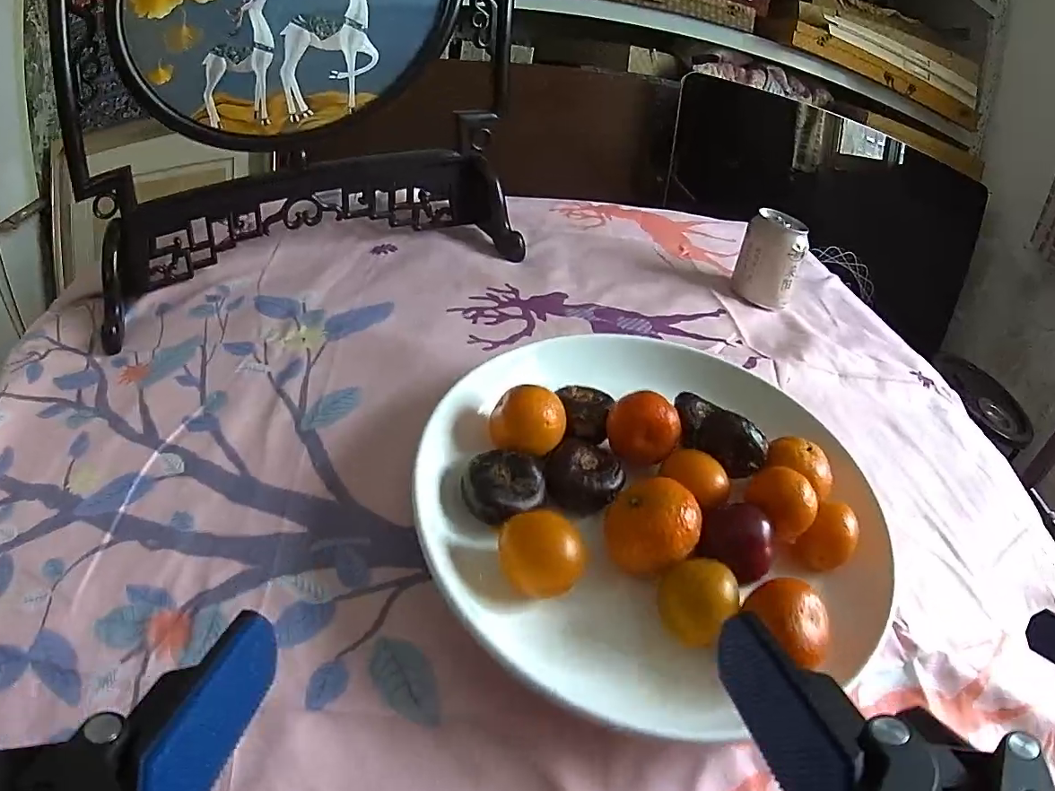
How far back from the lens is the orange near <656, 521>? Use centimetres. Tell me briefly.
About 22.7cm.

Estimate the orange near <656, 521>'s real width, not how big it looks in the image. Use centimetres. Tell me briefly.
Close to 4.4cm.

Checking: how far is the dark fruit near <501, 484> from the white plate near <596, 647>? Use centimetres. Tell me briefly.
Roughly 8.4cm.

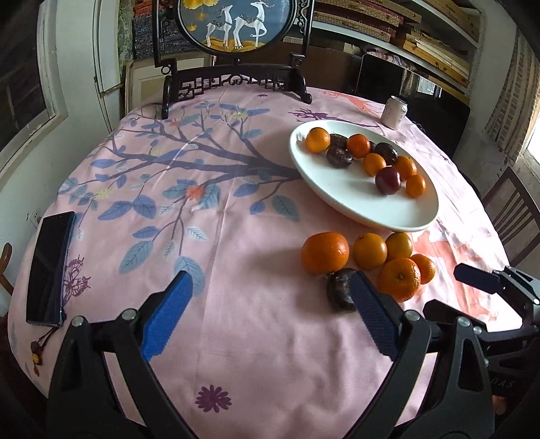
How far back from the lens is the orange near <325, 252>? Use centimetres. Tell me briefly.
About 16.7cm.

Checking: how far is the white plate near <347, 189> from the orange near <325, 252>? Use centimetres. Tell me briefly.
Roughly 13.2cm.

